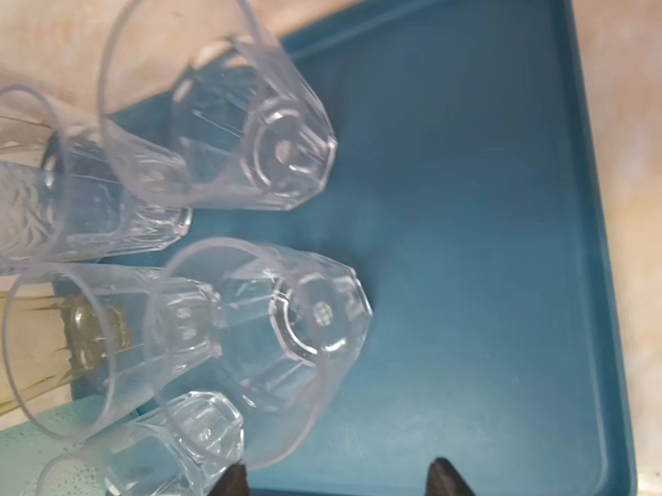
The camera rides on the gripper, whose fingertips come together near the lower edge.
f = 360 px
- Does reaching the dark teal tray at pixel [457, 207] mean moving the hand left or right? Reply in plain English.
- To line up with the dark teal tray at pixel [457, 207], the gripper must shift right.
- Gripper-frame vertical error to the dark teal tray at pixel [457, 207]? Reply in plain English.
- For the arm to point straight at the dark teal tray at pixel [457, 207], its up/down shift in the end effector's frame is 33 mm up.
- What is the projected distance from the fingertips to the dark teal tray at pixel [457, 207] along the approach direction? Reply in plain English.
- Counting only the direction the gripper points, the dark teal tray at pixel [457, 207] is ahead of the jaw tips by 128 mm.
